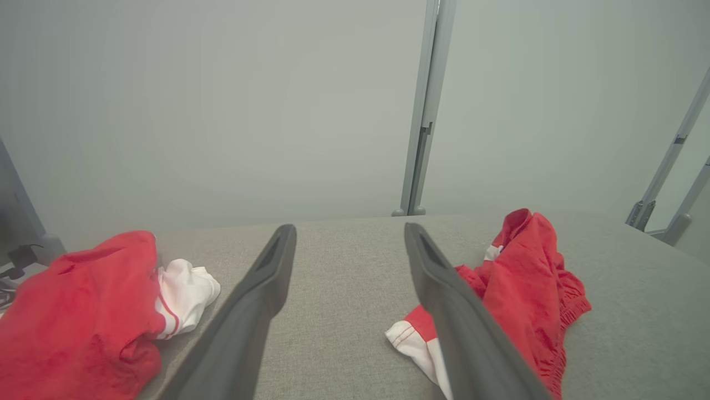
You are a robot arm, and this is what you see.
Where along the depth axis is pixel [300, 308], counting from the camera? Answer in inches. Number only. 12.2
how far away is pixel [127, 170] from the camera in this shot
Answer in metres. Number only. 0.643
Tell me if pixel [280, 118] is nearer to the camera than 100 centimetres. yes
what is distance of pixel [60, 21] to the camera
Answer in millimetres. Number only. 489
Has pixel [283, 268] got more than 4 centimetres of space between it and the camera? yes
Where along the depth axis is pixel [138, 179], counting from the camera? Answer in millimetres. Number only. 657
